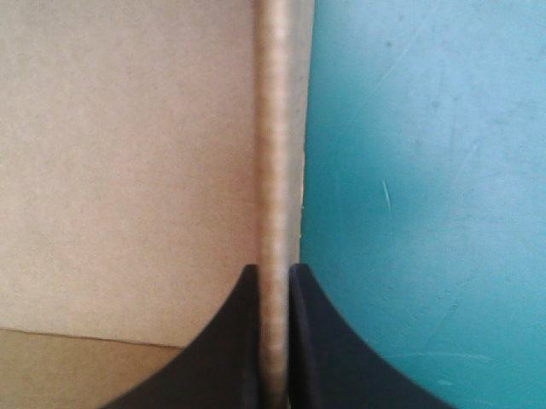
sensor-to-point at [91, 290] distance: 189 millimetres
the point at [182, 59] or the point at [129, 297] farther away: the point at [129, 297]
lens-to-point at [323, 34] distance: 154 millimetres
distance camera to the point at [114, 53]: 163 millimetres
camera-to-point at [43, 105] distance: 172 millimetres
